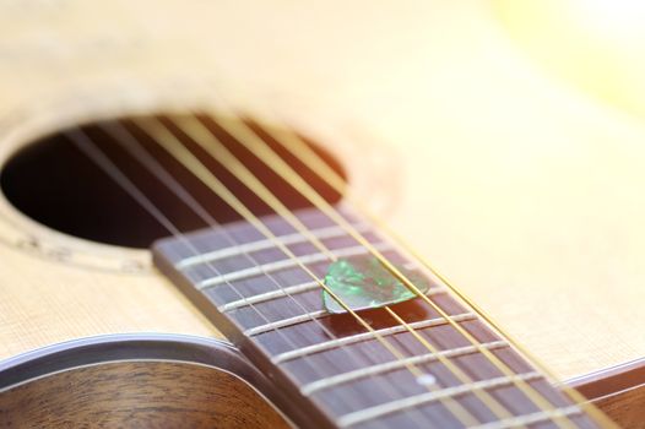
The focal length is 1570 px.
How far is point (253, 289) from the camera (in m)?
0.42
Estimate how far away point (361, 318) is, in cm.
40.1
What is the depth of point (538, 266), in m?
0.45
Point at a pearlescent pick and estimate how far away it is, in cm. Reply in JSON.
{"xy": [367, 284], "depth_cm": 41.0}
